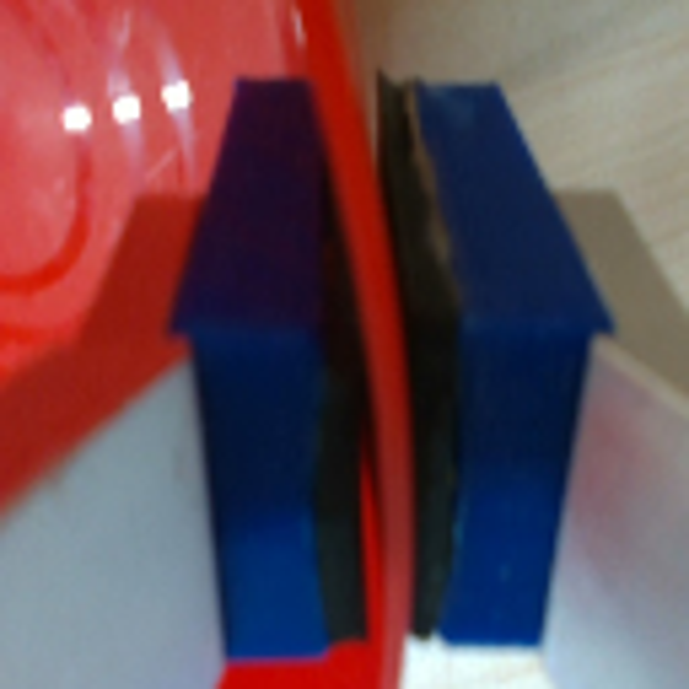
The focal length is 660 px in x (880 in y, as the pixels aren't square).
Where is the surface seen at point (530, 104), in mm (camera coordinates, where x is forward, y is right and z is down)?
(135, 37, -36)

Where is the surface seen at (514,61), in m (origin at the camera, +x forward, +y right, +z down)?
(0.133, 0.034, -0.042)

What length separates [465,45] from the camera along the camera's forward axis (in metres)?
0.132

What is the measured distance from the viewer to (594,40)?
13.1 cm

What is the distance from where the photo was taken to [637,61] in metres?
0.132

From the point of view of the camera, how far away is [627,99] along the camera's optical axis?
13.5 centimetres

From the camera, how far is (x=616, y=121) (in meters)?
0.137

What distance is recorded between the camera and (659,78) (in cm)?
13.3

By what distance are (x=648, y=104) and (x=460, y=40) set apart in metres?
0.040

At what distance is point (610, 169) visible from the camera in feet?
0.460

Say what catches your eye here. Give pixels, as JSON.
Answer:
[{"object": "red bowl", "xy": [110, 218]}]

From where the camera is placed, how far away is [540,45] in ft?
0.432
